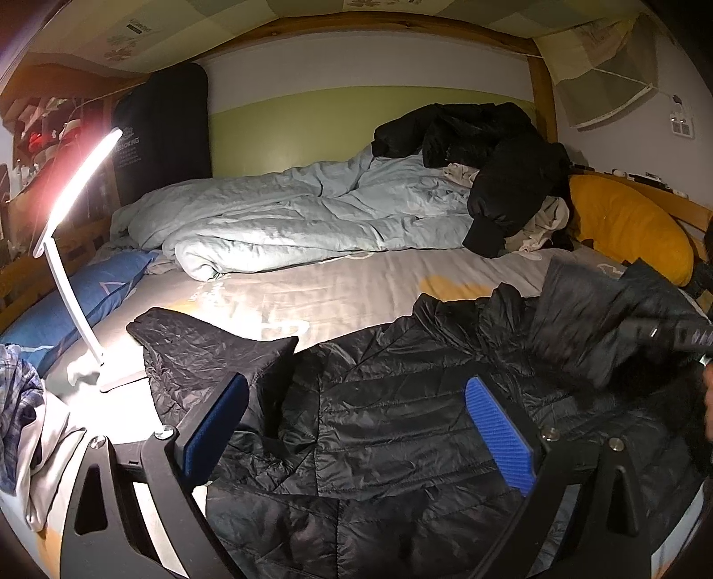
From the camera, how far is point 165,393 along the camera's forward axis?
0.901ft

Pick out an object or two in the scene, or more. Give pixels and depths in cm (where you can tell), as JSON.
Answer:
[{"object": "bed", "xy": [339, 290], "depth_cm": 54.7}, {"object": "desk lamp", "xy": [67, 198]}]

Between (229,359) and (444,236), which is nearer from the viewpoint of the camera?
(229,359)

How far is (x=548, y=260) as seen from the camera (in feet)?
1.878

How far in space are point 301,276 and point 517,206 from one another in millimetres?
582

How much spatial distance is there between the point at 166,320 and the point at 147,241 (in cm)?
49.3

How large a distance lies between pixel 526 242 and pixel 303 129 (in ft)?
2.867

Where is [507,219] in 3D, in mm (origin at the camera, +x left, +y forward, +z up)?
(-388, 595, 197)

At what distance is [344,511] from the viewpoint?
14.0 centimetres

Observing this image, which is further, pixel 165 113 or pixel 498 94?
pixel 498 94

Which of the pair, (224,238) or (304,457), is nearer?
(304,457)

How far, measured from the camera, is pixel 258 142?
2.962 feet

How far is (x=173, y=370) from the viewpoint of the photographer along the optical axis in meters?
0.310

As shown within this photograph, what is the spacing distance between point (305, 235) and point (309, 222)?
0.107m

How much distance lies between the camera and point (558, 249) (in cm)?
63.9

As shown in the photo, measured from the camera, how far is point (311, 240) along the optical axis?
690 millimetres

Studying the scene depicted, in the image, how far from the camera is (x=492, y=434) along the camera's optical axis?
8.1 centimetres

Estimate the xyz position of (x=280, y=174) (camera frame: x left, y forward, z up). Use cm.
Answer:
(27.3, 92.0, 45.8)
